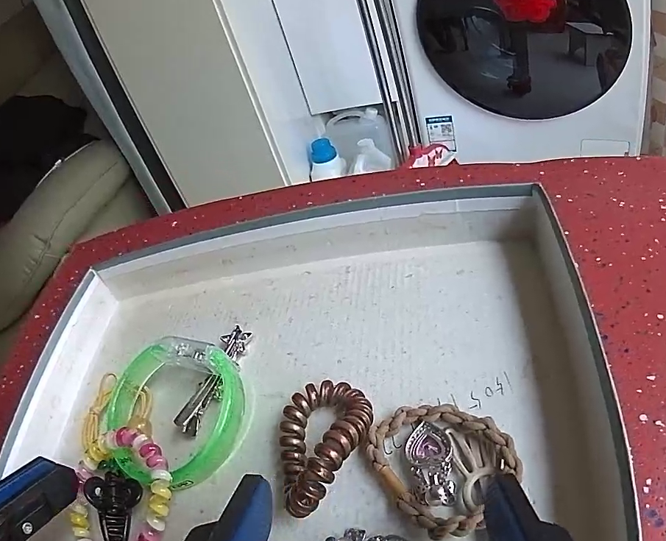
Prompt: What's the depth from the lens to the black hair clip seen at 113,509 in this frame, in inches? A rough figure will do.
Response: 6 in

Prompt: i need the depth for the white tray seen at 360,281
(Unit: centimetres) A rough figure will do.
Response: 24 cm

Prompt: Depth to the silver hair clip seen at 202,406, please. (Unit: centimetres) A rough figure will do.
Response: 20 cm

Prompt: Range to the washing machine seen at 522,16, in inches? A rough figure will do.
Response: 33 in

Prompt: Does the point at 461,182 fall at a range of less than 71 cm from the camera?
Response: yes

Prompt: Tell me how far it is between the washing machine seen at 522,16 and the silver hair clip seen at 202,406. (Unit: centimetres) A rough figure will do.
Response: 103 cm

